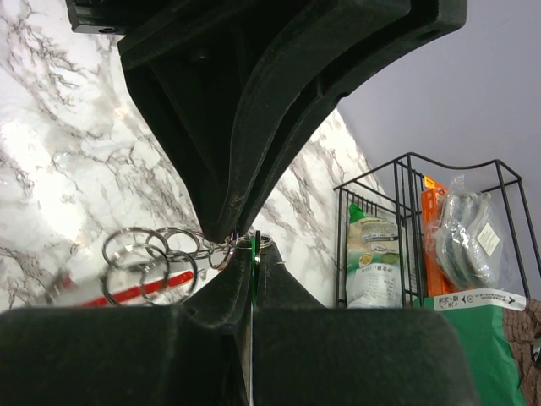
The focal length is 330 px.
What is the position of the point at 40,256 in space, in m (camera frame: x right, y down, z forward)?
(-0.257, 0.057, 0.362)

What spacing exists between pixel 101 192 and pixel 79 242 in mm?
68

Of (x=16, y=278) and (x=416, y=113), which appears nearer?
(x=16, y=278)

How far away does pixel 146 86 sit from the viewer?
0.406ft

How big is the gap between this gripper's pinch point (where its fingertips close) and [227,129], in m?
0.058

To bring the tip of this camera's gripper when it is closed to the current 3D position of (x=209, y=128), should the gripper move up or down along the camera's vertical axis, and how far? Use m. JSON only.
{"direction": "up", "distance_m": 0.048}

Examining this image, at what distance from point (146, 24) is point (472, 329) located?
1.365 feet

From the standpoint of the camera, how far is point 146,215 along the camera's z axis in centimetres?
44.0

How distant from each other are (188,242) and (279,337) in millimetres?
444

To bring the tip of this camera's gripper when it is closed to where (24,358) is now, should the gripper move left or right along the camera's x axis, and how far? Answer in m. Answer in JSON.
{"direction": "left", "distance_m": 0.017}

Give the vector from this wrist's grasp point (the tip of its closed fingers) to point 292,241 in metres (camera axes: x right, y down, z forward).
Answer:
(0.040, 0.041, 0.406)

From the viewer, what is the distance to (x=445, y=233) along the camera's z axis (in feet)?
1.487

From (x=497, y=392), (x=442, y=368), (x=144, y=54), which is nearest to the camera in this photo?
(x=442, y=368)

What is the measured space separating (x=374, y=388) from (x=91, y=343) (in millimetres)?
27

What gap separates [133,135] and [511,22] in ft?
1.906

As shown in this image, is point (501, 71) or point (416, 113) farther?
point (416, 113)

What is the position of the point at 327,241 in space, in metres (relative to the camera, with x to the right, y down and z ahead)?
(0.098, 0.066, 0.596)

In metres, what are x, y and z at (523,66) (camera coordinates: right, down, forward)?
(0.382, -0.211, 0.500)

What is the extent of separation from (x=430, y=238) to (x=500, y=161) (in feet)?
0.625

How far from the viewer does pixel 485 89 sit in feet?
1.781

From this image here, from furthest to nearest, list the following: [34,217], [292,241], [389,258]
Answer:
1. [292,241]
2. [389,258]
3. [34,217]

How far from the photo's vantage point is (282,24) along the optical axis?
0.270 ft

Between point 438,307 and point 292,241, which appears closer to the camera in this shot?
point 438,307

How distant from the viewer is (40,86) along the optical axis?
42.1 cm

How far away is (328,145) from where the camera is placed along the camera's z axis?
68.4 centimetres

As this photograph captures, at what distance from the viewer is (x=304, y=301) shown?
3.18 inches

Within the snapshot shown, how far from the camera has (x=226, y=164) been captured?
0.122 metres
